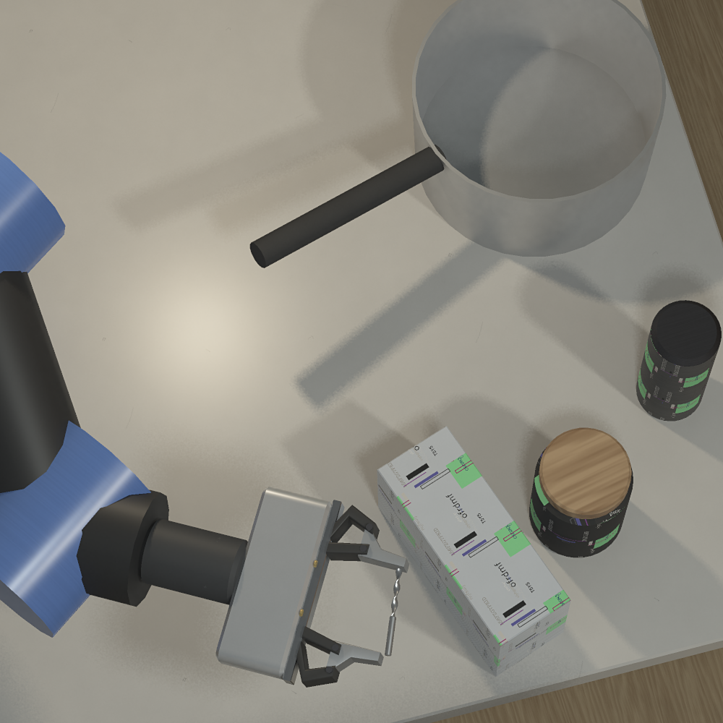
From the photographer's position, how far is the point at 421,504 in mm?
1849

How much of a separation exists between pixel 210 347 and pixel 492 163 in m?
0.281

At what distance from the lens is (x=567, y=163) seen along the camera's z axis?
80.61 inches

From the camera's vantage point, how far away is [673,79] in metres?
2.773

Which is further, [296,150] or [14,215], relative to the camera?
[296,150]

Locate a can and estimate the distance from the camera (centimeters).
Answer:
[678, 360], 184.8 centimeters

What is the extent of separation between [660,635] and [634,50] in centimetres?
47.2

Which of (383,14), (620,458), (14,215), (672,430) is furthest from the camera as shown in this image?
(383,14)

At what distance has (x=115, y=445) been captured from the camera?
197.2cm

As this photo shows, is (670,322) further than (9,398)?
Yes

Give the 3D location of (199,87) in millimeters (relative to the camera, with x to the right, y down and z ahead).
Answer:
(-136, -230, 2082)

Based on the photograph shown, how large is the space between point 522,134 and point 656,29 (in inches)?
30.98

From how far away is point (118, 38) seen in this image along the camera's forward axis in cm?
209.9

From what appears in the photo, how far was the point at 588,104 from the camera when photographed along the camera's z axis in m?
2.066

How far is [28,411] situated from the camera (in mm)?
1646

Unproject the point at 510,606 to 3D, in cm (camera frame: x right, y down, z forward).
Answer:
(11.0, 18.0, 182.1)

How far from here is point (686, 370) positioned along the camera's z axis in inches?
73.16

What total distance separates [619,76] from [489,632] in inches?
20.22
